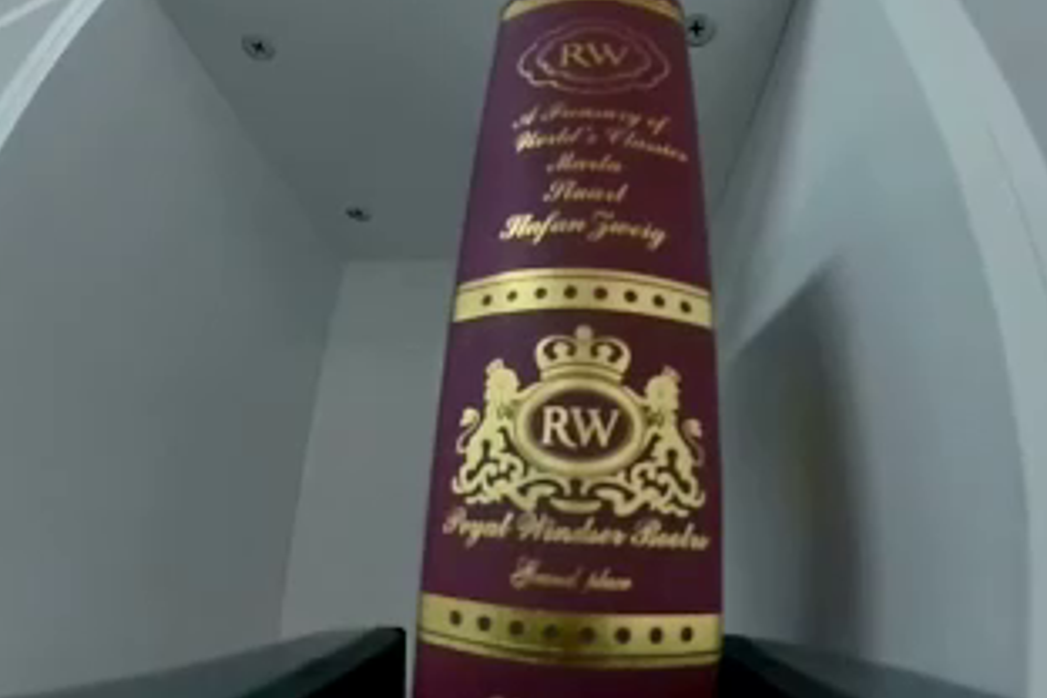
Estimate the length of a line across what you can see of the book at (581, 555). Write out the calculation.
Physical size ≈ 4.4 cm
Edges: (426, 547), (720, 564)
Apparent size = √((720 − 426)² + (564 − 547)²) = 294 px
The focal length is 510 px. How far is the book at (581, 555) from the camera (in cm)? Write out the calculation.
Depth = focal length × physical size / apparent size = 510 × 4.4 / 294 = 7.6 cm
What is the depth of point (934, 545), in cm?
8.6
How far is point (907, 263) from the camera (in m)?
0.10
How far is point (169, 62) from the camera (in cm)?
16.0
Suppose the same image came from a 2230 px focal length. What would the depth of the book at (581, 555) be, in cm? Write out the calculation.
Depth = focal length × physical size / apparent size = 2230 × 4.4 / 294 = 33.4 cm
